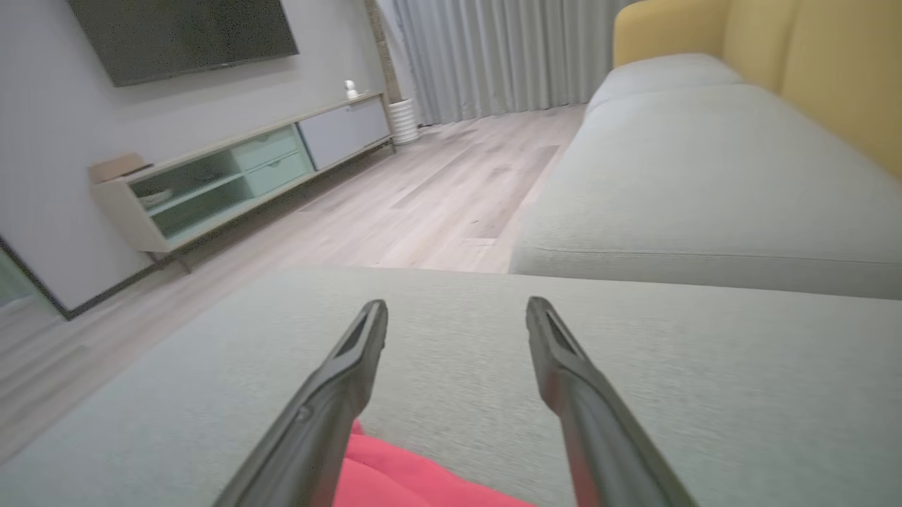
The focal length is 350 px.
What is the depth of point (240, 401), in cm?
33.0
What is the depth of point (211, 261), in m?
1.827
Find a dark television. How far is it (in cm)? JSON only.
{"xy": [161, 39], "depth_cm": 170.4}
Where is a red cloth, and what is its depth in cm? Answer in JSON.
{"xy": [390, 477], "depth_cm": 20.2}
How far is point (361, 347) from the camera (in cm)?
8.7
